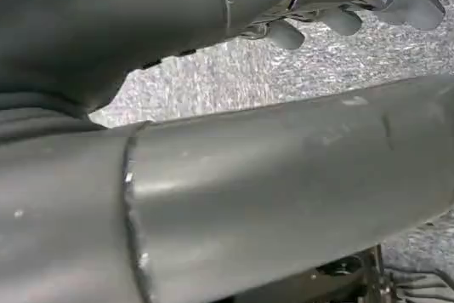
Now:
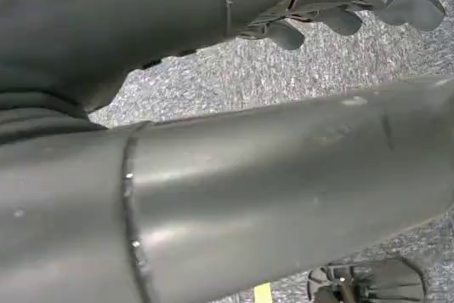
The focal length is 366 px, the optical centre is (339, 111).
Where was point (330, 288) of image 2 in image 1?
hidden
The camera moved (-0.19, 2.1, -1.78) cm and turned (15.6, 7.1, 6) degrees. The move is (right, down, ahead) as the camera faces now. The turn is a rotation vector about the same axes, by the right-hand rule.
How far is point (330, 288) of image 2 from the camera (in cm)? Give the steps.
In image 1: hidden, so can't triangulate
Estimated depth ≈ 66.8 cm
